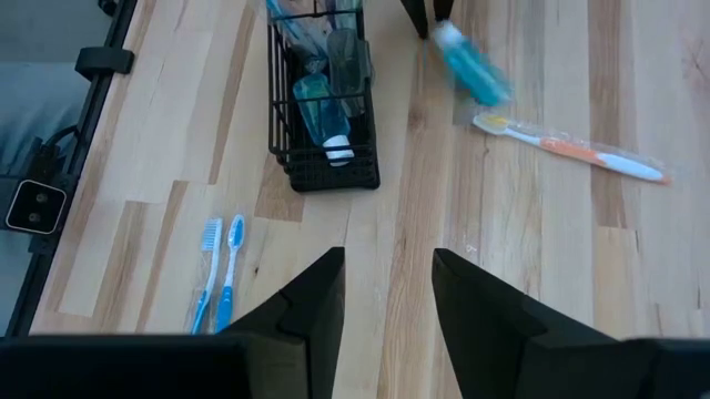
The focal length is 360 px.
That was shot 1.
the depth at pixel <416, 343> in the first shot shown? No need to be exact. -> 31 cm
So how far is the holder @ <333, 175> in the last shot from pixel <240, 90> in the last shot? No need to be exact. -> 14 cm
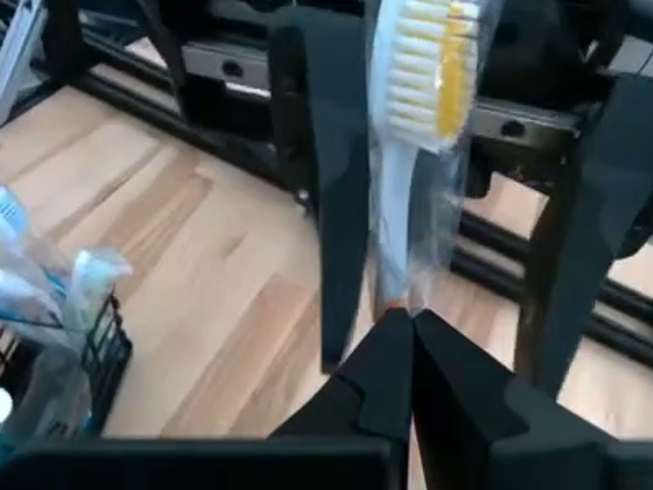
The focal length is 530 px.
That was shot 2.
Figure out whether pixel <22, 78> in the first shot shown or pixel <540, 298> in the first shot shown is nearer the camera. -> pixel <540, 298> in the first shot shown
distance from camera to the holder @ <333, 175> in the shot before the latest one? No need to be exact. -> 33 cm
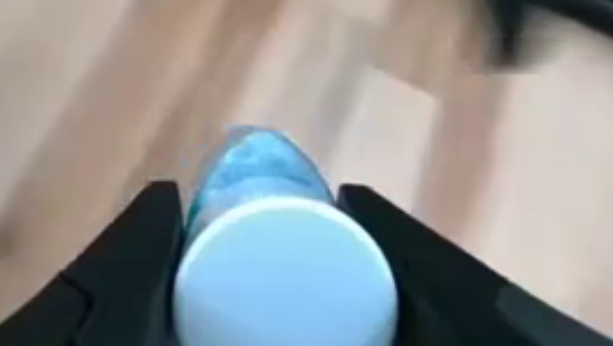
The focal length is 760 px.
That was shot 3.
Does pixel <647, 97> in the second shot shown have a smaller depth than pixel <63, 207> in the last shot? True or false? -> true
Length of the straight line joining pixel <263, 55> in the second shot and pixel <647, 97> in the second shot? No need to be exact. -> 10 cm
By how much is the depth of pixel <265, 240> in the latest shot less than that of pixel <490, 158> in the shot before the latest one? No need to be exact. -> 8 cm
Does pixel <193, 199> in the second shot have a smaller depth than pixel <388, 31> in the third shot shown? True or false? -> false
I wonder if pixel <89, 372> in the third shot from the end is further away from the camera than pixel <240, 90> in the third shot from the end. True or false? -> false
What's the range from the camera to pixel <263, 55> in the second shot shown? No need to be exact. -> 15 cm
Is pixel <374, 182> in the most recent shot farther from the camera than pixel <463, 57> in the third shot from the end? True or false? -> true
